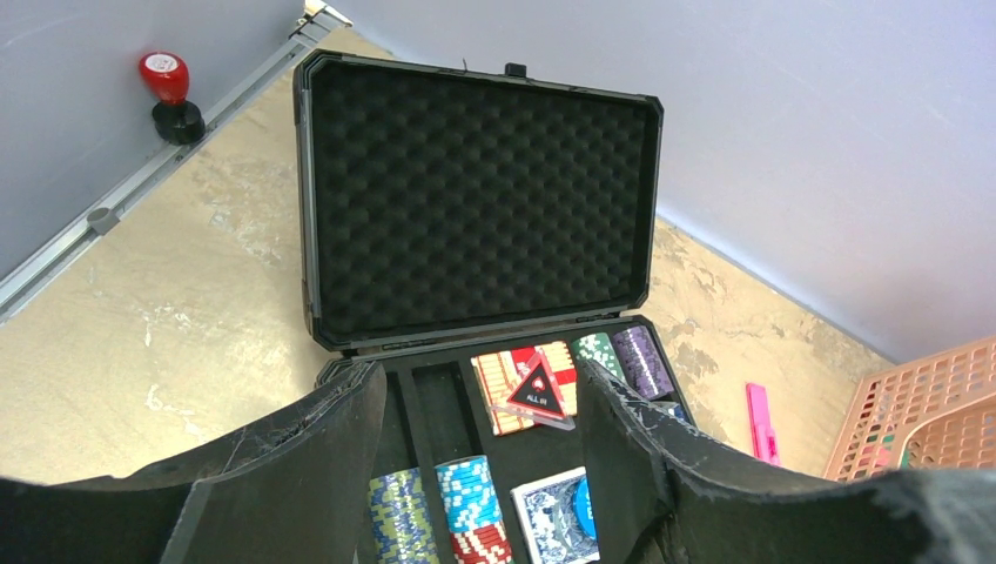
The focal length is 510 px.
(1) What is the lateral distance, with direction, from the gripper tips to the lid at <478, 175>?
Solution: 0.015 meters left.
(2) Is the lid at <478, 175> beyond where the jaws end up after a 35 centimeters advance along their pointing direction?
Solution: No.
